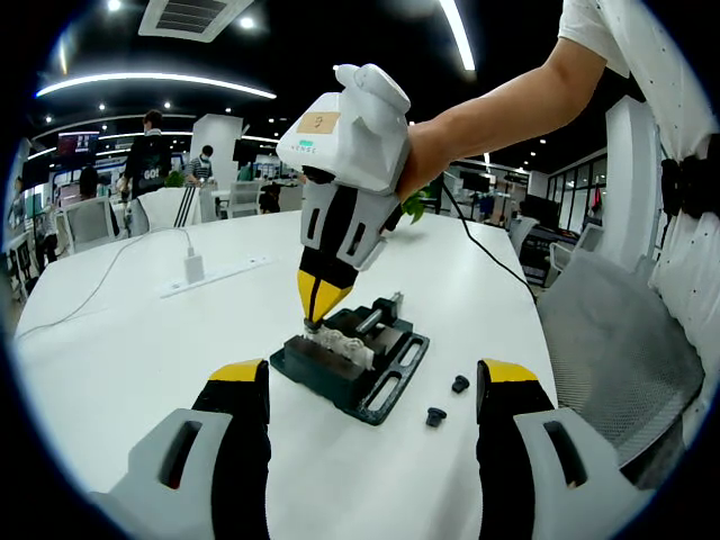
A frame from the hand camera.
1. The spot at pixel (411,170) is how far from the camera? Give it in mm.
about 170 mm
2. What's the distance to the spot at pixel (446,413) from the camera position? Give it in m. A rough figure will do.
about 0.18 m
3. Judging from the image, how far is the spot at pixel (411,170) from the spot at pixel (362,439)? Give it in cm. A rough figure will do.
about 22 cm
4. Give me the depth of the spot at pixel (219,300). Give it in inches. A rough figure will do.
about 14 in
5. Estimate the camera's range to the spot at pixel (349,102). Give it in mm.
about 105 mm
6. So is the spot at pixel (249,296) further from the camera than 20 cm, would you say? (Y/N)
Y
